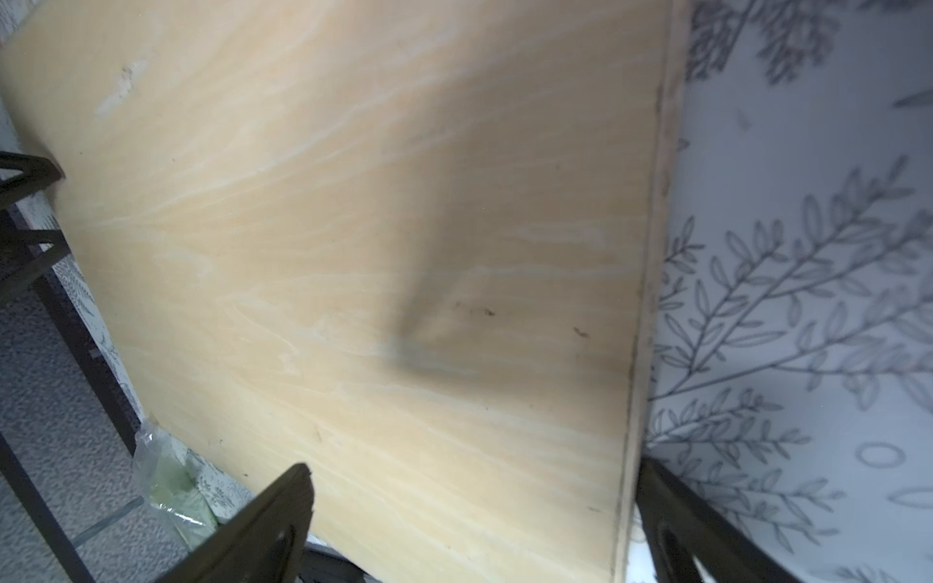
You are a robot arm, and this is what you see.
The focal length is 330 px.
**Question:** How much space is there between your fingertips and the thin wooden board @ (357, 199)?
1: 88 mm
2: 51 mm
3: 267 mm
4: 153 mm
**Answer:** 1

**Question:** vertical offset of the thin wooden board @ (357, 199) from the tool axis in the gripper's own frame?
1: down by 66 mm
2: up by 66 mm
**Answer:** 2

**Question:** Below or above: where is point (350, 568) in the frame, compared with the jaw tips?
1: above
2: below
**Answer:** 2

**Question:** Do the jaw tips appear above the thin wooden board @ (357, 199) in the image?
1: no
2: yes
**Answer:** 1

